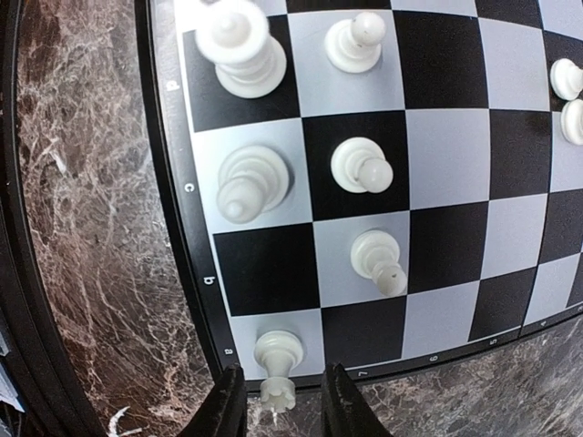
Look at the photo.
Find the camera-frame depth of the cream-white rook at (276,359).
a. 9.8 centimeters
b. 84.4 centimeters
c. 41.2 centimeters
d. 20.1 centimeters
a

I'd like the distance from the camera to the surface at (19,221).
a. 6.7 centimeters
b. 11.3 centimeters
b

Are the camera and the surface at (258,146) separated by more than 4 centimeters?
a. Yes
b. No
a

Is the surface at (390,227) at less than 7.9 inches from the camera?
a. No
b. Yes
b

